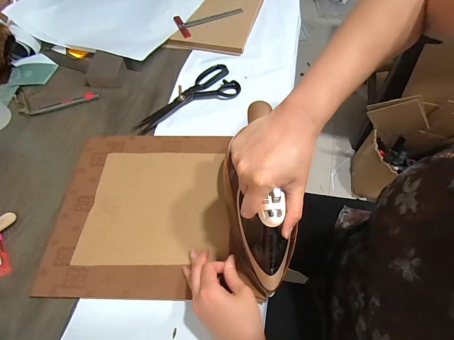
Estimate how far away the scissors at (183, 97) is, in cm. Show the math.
Edges: (133, 128), (240, 85)
Actual span across the line of sight ≈ 24.1 cm
Span in pixels = √((240 - 133)² + (128 - 85)²) = 115 px
Focal length ≈ 260 px
Distance = focal length × actual span / span in pixels = 260 × 24.1 / 115 = 54.5 cm
